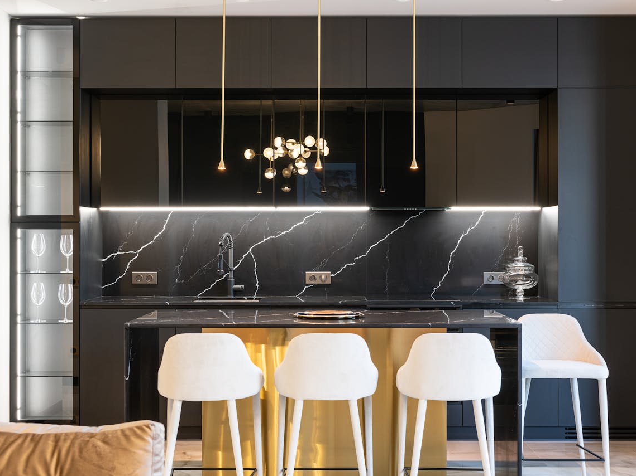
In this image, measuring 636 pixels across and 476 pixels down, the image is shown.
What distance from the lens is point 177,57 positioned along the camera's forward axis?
13.1 feet

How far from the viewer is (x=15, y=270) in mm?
3900

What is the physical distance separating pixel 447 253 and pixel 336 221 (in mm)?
891

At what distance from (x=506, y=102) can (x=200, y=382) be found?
2931 mm

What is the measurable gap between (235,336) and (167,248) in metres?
2.09

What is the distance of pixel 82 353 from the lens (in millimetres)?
3861

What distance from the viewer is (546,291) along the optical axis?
13.5ft

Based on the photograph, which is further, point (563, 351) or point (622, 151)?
point (622, 151)

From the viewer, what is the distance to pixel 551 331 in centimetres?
326

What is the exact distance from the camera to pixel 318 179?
4133mm

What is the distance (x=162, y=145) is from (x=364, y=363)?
2403 millimetres

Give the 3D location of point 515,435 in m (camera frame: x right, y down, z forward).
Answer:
(0.97, 0.97, 2.80)

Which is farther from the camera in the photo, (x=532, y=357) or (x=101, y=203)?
(x=101, y=203)

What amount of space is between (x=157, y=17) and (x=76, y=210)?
57.0 inches

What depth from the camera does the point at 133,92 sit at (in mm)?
4087

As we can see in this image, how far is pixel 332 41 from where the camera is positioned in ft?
13.0

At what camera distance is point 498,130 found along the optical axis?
161 inches

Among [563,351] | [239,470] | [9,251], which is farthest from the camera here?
[9,251]

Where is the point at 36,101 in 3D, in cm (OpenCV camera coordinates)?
(-195, -95, 400)

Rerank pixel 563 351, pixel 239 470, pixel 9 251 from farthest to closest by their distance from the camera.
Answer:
pixel 9 251, pixel 563 351, pixel 239 470

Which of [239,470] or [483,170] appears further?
[483,170]

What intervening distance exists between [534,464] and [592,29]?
2892mm

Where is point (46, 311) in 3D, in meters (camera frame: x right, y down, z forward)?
(-1.86, 0.51, 3.95)
